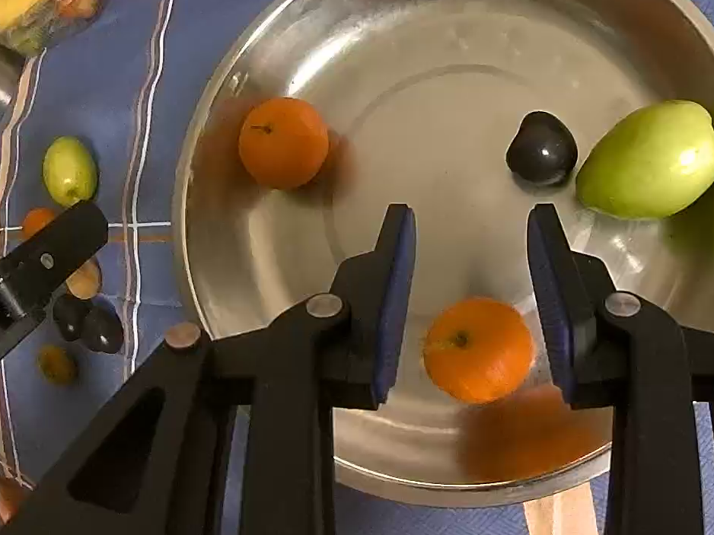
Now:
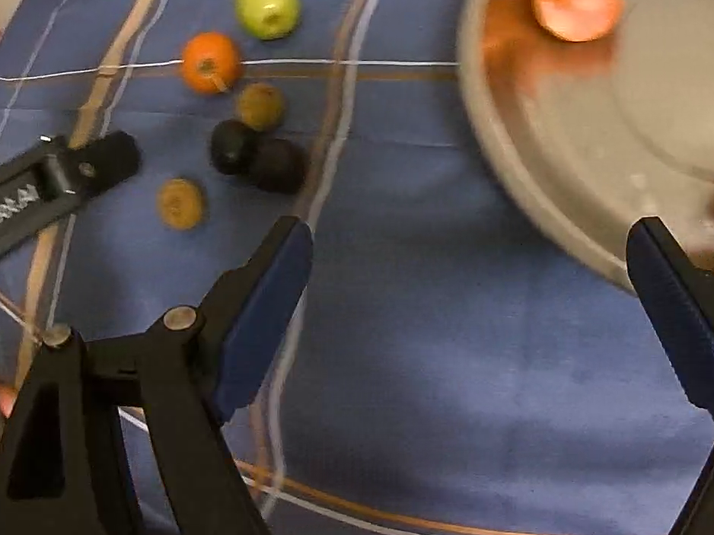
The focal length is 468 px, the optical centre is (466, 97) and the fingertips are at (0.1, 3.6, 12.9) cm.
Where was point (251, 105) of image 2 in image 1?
[75, 278]
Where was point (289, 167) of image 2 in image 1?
[109, 334]
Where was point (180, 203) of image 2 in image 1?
[54, 365]
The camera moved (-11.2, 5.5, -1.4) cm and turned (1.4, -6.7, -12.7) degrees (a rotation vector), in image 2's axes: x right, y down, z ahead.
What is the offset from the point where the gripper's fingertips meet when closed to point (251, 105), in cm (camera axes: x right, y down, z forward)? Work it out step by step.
Match in image 1: (75, 278)
Lens distortion: too large to triangulate
Depth ≈ 21.9 cm
Right of the camera ≈ -10.9 cm
Down from the camera ≈ 0.4 cm
From the fingertips = (right, down, depth) − fingertips = (-10.9, 0.4, 21.9) − (0.1, 3.6, 12.9) = (-11.0, -3.2, 9.0) cm
Between the fingers? no
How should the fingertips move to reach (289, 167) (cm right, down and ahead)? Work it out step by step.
Match in image 1: (109, 334)
Lens distortion: too large to triangulate
Depth ≈ 20.0 cm
Right of the camera ≈ -8.0 cm
Down from the camera ≈ 3.1 cm
From the fingertips = (right, down, depth) − fingertips = (-8.0, 3.1, 20.0) − (0.1, 3.6, 12.9) = (-8.1, -0.5, 7.1) cm
Between the fingers? no
